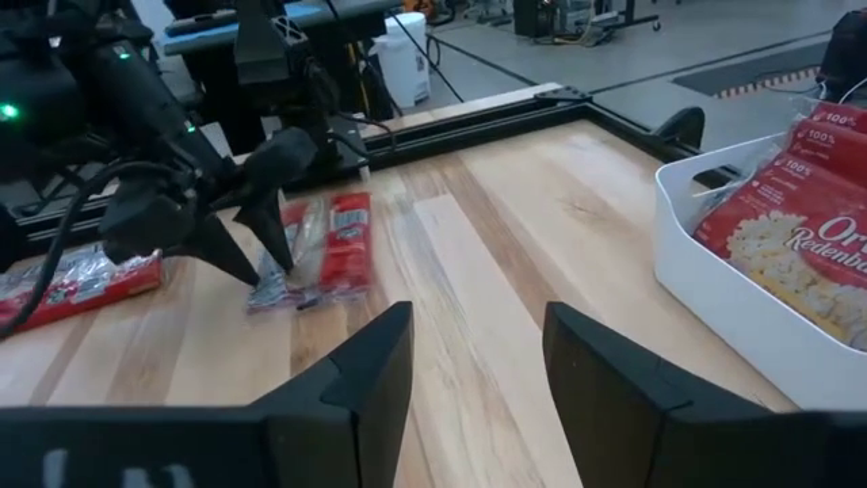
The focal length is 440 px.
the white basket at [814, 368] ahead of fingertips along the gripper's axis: 8 cm
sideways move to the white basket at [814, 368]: Right by 17 cm
